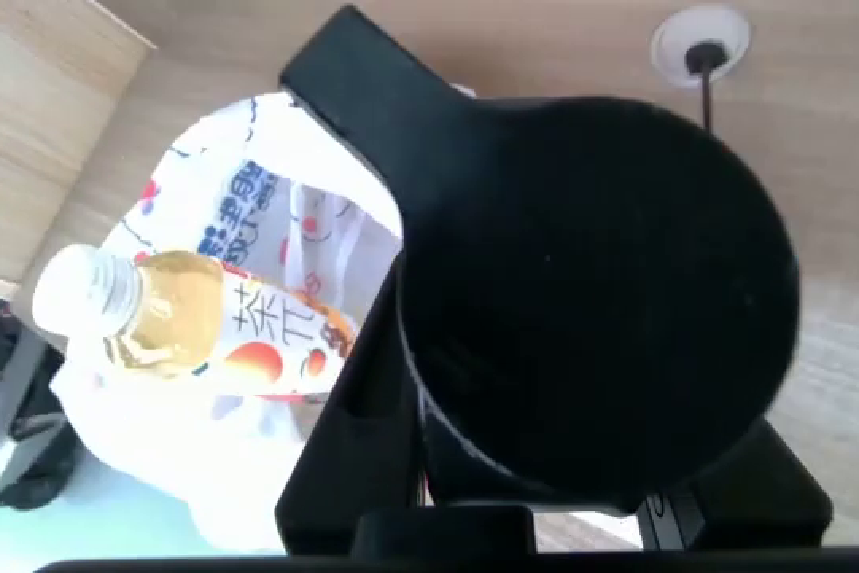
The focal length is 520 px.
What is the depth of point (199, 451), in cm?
29.9
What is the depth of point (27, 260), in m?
0.570
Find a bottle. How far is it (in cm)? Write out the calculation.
Position in the image: (201, 325)
Opposite edges: (180, 379), (206, 256)
Size in pixels = sqrt((206 - 180)^2 + (379 - 256)^2) = 126 px
Actual size ≈ 6.2 cm
Depth = focal length * actual size / size in pixels = 520 * 6.2 / 126 = 25.6 cm
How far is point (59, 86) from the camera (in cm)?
54.4
